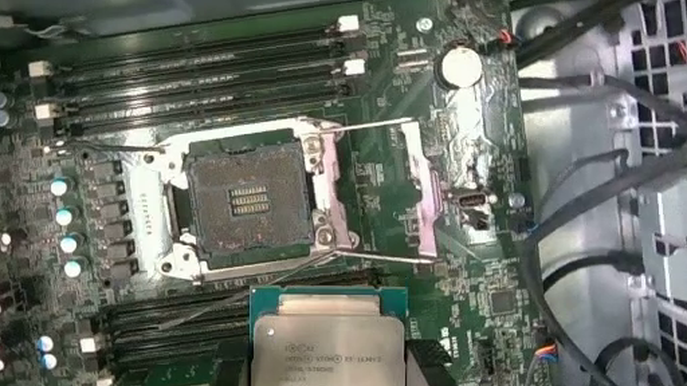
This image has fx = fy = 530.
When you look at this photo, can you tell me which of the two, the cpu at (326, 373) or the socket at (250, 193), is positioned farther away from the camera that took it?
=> The socket.
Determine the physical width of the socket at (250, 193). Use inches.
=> 2.3 in.
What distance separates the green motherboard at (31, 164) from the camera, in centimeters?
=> 27.0 cm.
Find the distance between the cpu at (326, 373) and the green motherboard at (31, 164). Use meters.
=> 0.198 m.
